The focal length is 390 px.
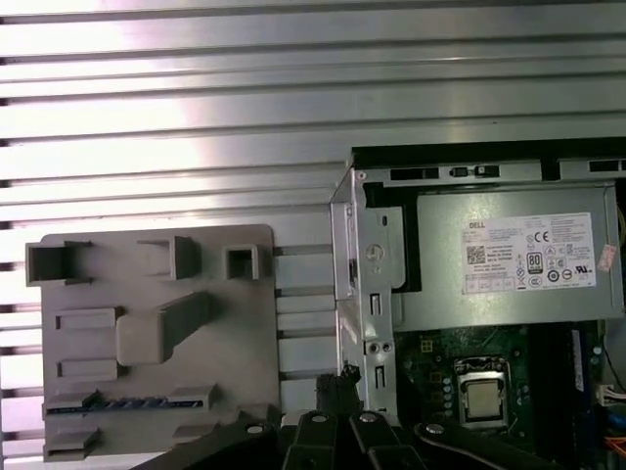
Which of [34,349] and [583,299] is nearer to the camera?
[583,299]

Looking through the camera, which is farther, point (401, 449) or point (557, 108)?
point (557, 108)

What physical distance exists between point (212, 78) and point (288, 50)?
0.258 feet

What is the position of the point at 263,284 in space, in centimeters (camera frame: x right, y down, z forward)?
(-4.5, 4.1, 36.5)

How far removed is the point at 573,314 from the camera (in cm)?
22.0

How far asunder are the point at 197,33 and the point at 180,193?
0.517 feet

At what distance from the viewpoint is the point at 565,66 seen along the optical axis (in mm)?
385

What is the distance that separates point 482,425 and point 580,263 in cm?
20.6

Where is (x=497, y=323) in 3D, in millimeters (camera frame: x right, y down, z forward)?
(105, 47, 219)

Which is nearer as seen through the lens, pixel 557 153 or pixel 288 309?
pixel 557 153

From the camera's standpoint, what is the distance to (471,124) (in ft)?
1.25

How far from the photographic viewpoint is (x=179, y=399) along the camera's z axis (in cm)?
33.6

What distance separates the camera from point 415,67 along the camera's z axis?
1.250 ft

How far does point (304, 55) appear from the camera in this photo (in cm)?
37.8

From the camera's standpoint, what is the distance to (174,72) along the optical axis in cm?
37.6

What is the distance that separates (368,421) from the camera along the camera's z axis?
11.7 centimetres

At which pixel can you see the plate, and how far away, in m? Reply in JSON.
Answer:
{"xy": [245, 334], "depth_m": 0.363}

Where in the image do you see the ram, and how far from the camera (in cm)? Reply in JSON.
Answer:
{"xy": [128, 403], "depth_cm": 34.2}

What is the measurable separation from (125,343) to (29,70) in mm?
317
